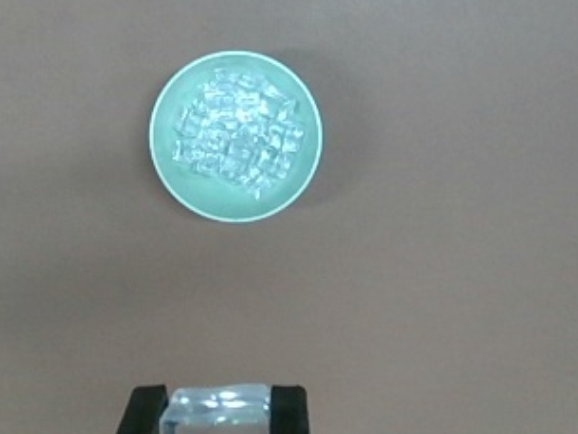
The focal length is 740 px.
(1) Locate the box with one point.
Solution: not in view
